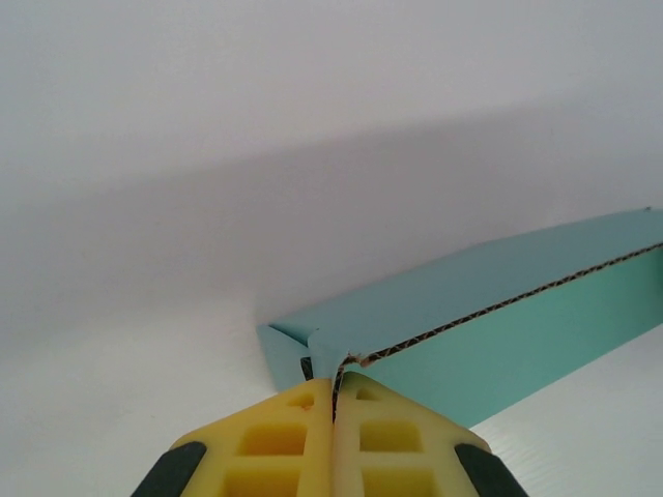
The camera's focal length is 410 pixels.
- Would point (578, 360) be more than 40 centimetres from the camera in this shot? Return a boolean.
= False
- From where this photo was taken, how far away is point (450, 159)? In centimeters, please. No need to be exact.
= 26
- Estimate how far from the lens point (563, 128) is. In centimeters, please. No need to be exact.
= 29
- What is the distance between the camera and point (247, 362)? In centimeters, please. No need to be exact.
= 21
- How far is point (557, 299) from where the picture was taken? In centimeters, please. No need to be exact.
= 25
